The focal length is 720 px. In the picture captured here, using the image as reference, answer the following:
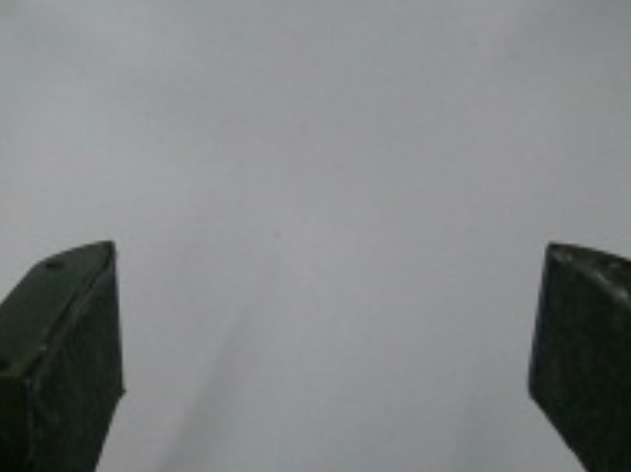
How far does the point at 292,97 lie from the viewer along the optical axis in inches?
8.30

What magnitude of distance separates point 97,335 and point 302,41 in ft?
0.491

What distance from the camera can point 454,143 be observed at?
8.56 inches

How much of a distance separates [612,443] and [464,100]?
152mm

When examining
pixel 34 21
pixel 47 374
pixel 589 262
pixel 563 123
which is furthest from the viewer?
pixel 563 123

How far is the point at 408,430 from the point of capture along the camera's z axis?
0.578ft

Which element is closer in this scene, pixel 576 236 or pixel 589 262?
pixel 589 262

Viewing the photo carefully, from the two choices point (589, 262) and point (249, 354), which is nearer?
point (589, 262)

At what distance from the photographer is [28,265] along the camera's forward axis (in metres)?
0.171

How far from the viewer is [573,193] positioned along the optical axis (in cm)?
22.0

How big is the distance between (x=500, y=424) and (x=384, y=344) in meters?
0.035

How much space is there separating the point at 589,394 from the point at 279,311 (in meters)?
0.099

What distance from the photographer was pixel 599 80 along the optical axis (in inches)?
9.50

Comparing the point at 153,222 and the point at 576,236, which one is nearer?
the point at 153,222

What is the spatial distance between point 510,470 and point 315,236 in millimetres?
77

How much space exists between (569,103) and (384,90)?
0.061m

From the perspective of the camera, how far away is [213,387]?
0.169 meters

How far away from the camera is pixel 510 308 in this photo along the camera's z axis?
7.80 inches

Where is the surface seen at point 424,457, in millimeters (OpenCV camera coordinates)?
(26, 54, 175)

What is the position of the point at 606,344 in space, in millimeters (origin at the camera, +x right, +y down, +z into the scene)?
(36, 14, 91)

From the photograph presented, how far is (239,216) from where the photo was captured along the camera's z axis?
0.190 m

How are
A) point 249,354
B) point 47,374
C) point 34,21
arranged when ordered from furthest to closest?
point 34,21
point 249,354
point 47,374

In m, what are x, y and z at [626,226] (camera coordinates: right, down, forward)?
(0.091, -0.002, 0.219)
